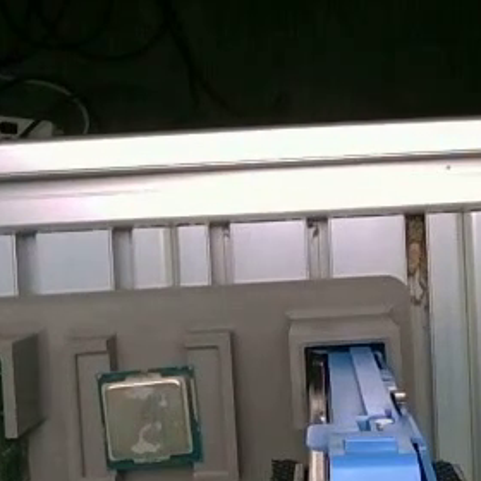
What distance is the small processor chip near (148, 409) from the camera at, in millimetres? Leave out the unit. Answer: 257
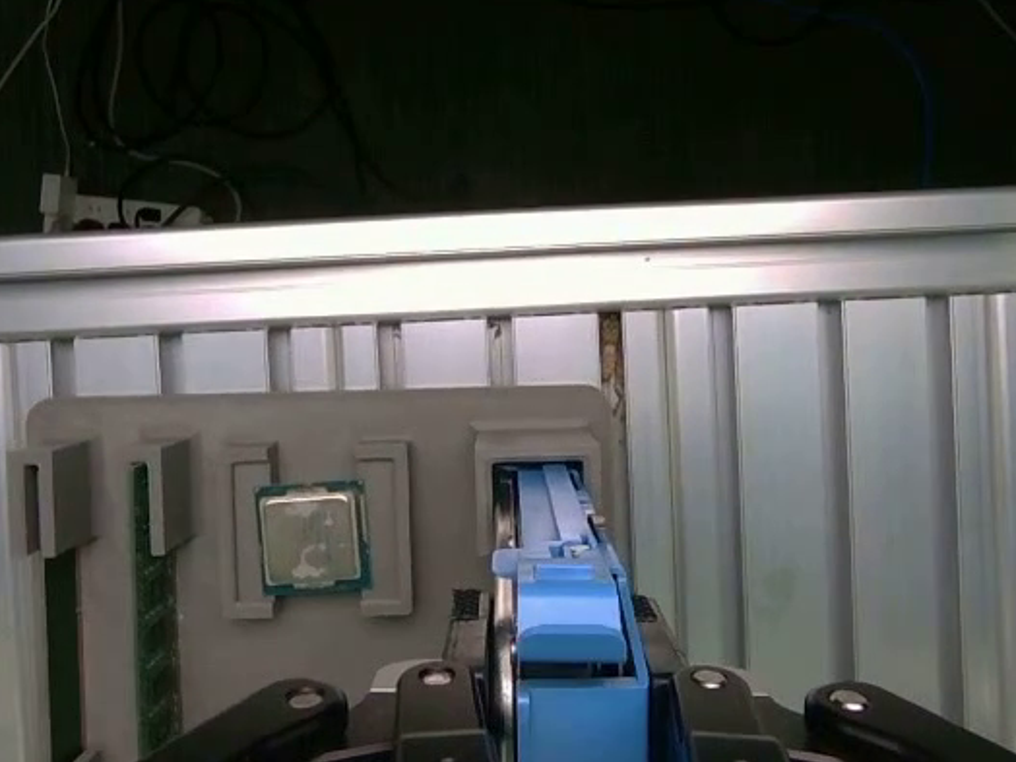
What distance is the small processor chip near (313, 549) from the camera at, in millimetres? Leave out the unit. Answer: 258
